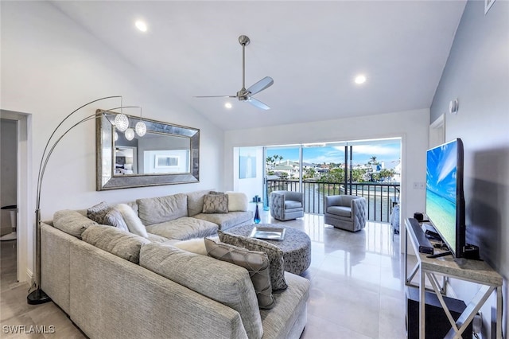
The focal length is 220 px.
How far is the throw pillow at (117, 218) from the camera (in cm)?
251.6
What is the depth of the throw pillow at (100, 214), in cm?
265.4
